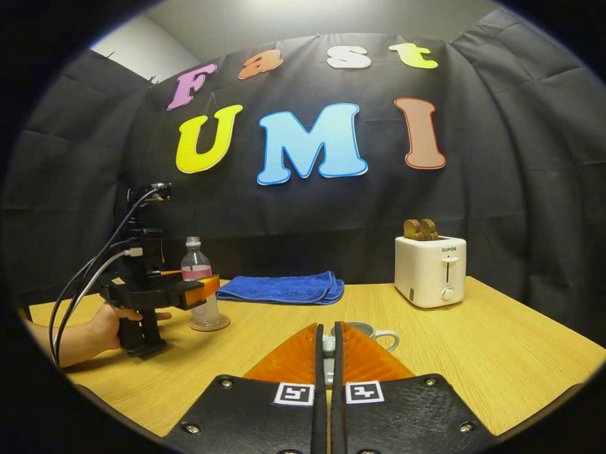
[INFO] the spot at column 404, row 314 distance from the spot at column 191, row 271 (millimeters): 427
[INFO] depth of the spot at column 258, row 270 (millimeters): 701
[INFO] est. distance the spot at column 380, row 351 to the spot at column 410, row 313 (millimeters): 370
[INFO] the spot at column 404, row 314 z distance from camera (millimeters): 389
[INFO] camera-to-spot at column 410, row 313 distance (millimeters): 385
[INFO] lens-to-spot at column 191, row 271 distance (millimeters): 355
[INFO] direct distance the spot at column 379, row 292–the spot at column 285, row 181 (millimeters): 461
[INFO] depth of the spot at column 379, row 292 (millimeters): 549
